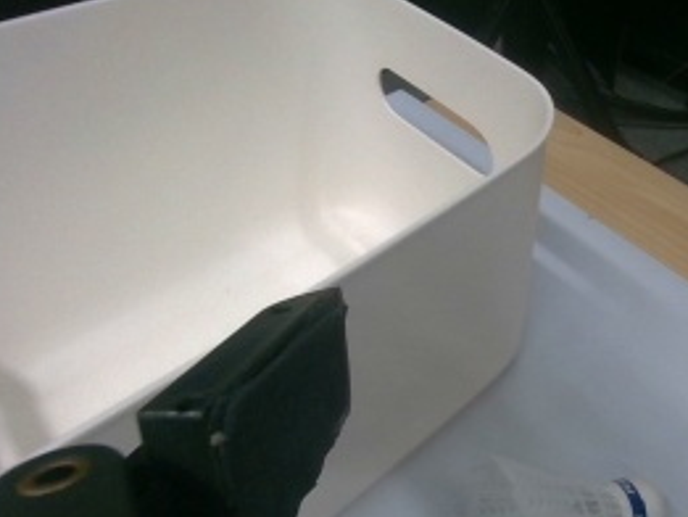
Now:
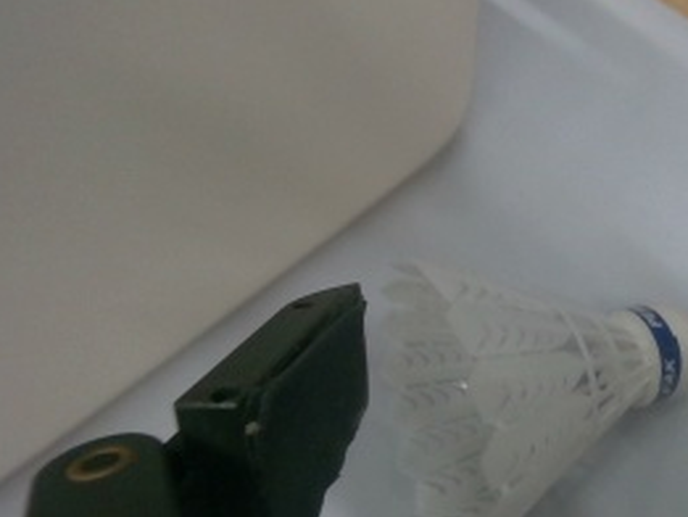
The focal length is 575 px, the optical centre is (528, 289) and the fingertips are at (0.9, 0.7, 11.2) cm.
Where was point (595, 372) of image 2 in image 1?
out of view
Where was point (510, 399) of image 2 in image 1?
out of view
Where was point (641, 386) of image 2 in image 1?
out of view
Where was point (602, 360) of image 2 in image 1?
[596, 515]
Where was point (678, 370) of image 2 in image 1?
out of view
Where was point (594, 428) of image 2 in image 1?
out of view
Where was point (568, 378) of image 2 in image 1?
out of view
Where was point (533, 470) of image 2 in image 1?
out of view
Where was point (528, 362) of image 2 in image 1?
[551, 514]
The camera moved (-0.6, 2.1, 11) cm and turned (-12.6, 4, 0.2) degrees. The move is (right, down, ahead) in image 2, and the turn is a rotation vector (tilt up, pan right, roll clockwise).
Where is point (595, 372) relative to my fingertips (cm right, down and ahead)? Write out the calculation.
Match in image 1: out of view, so can't triangulate
Depth: about 12.8 cm
Right of the camera = (x - centre x) * depth / focal length = (595 - 528) * 12.8 / 575 = 1.5 cm
Down from the camera = (y - centre y) * depth / focal length = (372 - 289) * 12.8 / 575 = 1.8 cm
Offset = (right, down, depth) - fingertips = (1.5, 1.8, 12.8) - (0.9, 0.7, 11.2) = (0.6, 1.1, 1.6) cm
Is that point where the fingertips would close? maybe
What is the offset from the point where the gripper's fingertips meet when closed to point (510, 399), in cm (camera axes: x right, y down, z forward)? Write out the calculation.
Match in image 1: out of view, so can't triangulate
Depth: about 11.9 cm
Right of the camera = (x - centre x) * depth / focal length = (510 - 528) * 11.9 / 575 = -0.4 cm
Down from the camera = (y - centre y) * depth / focal length = (399 - 289) * 11.9 / 575 = 2.3 cm
Offset = (right, down, depth) - fingertips = (-0.4, 2.3, 11.9) - (0.9, 0.7, 11.2) = (-1.3, 1.6, 0.7) cm
Is that point where the fingertips would close? maybe
